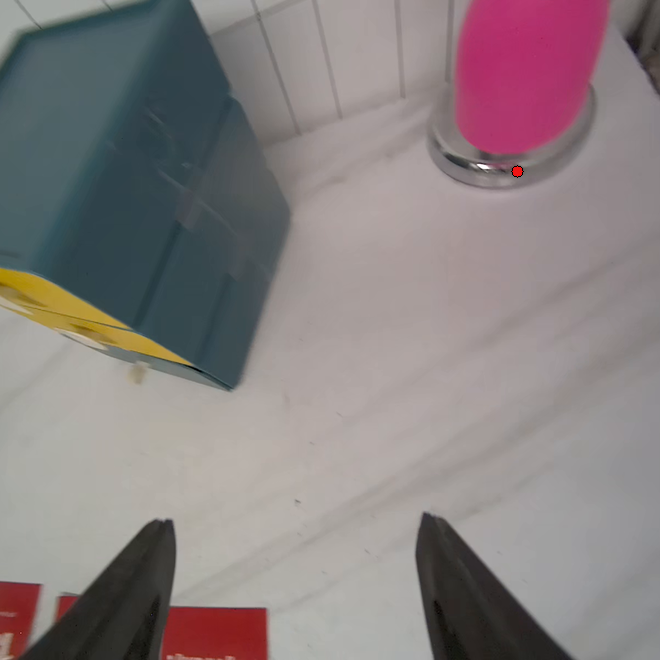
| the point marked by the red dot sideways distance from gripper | right 0.211 m |
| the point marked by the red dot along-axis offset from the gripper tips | 0.318 m |
